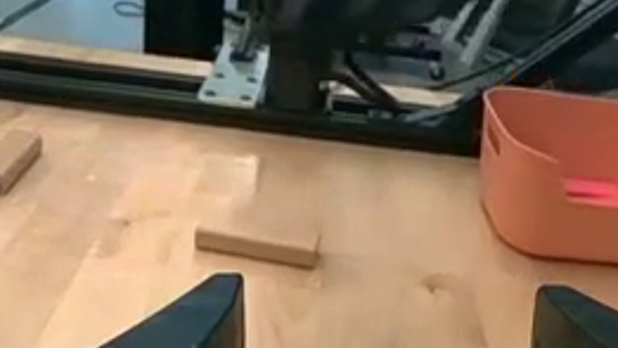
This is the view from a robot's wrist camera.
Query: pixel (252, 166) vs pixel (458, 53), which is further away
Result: pixel (458, 53)
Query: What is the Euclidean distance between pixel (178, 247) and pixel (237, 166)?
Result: ~5.1 inches
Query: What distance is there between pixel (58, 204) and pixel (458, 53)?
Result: ~84.4 inches
